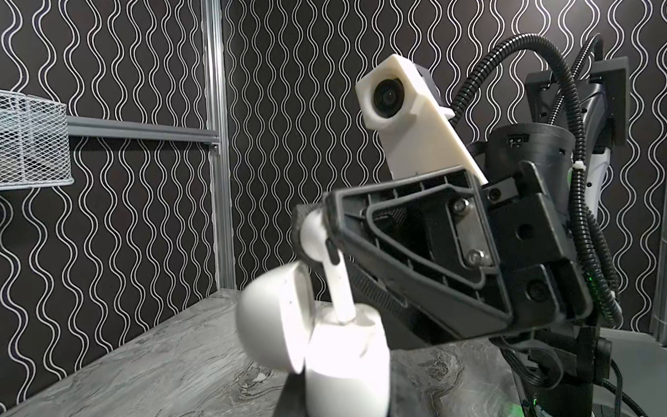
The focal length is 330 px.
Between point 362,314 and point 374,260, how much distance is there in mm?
17

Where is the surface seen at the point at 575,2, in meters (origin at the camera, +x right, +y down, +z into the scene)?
(0.459, -0.365, 0.584)

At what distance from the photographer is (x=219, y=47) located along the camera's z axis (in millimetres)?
893

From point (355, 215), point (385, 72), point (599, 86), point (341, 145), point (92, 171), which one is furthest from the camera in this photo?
point (341, 145)

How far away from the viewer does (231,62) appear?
35.38 inches

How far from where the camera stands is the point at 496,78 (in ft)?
2.129

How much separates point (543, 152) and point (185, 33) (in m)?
0.890

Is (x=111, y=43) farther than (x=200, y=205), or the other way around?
(x=200, y=205)

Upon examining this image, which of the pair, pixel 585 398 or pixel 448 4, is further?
pixel 448 4

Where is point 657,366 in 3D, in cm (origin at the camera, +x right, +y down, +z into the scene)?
(54.7, 24.9, 52.7)

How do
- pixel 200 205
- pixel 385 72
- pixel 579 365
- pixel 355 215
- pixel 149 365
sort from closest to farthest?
1. pixel 355 215
2. pixel 385 72
3. pixel 579 365
4. pixel 149 365
5. pixel 200 205

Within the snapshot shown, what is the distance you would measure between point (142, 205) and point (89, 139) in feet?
0.533

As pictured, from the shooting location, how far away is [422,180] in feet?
0.418

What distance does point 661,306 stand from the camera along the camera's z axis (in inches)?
23.13

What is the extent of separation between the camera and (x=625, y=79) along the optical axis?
1.000 feet

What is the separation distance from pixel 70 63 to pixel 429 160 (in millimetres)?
708

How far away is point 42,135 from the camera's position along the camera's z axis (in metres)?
0.447

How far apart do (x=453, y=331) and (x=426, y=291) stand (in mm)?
26

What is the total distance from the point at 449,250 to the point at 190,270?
2.823 feet

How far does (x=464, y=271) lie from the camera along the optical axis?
0.126 metres

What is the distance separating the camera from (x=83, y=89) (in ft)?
2.063

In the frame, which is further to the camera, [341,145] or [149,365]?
[341,145]

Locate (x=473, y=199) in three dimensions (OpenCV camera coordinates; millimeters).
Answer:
(60, -4, 137)
